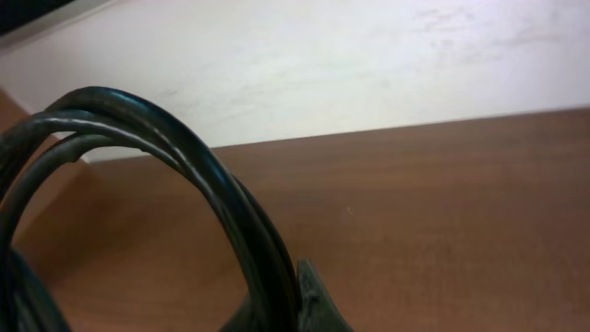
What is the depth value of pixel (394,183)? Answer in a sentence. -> It's about 49.8 centimeters away.
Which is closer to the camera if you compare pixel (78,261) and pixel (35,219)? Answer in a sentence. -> Pixel (78,261) is closest.
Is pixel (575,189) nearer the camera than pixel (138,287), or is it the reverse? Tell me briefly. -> Looks like pixel (575,189).
